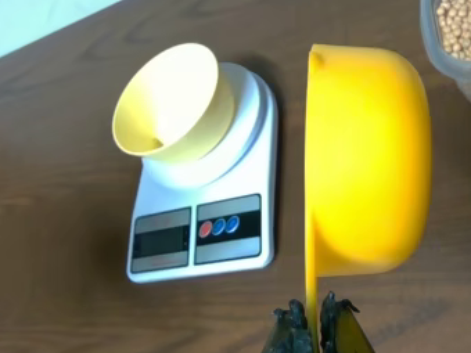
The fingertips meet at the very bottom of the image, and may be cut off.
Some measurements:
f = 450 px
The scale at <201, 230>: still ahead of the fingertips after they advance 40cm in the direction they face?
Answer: No
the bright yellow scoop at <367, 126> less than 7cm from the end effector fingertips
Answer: Yes
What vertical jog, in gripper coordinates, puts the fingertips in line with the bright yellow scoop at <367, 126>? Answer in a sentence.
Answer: The TCP, moving up or down in the end effector's frame to center on the bright yellow scoop at <367, 126>, needs to go 4.2cm up.
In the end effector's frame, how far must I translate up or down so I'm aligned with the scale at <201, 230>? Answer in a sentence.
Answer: The up/down offset of the scale at <201, 230> from the tool axis, in gripper coordinates, is 13.1cm down.
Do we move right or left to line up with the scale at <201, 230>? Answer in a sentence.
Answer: In the photo, the scale at <201, 230> is found to the left of the gripper.
